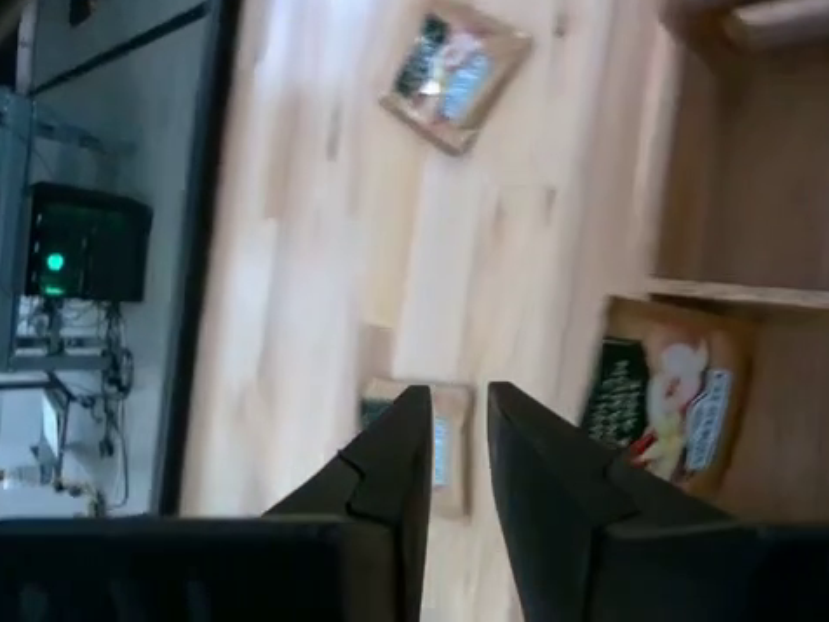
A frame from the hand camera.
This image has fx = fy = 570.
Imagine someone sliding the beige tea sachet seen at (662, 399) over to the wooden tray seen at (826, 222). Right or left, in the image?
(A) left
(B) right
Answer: B
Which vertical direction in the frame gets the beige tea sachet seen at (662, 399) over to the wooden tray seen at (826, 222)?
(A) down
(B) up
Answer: B
